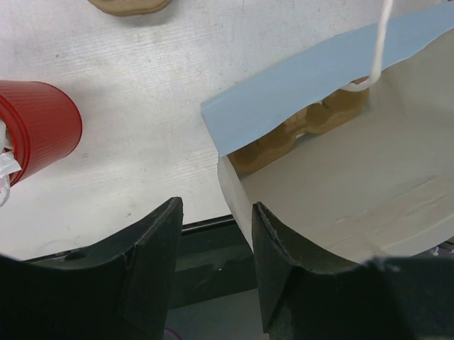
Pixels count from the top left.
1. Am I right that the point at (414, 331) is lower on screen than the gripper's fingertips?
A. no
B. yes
B
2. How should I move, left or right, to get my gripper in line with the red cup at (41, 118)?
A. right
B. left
B
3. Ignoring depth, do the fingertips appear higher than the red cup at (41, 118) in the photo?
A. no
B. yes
A
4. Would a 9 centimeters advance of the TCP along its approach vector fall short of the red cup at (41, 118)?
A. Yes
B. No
A
